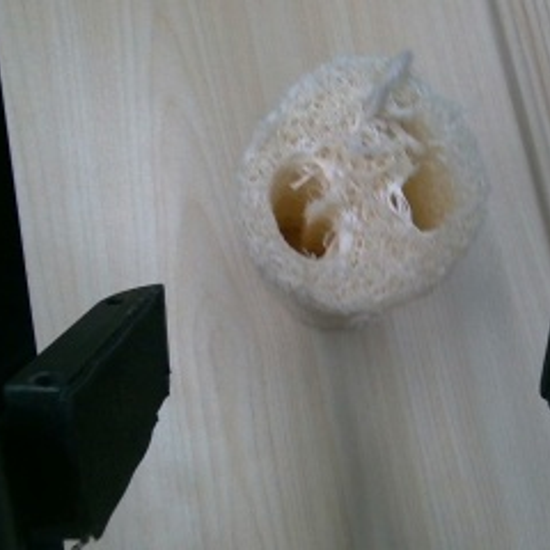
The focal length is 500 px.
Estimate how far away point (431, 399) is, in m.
0.19
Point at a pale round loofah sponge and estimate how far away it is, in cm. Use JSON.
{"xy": [363, 182], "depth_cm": 12.1}
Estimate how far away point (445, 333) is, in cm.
19.5
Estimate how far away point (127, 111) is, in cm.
20.6
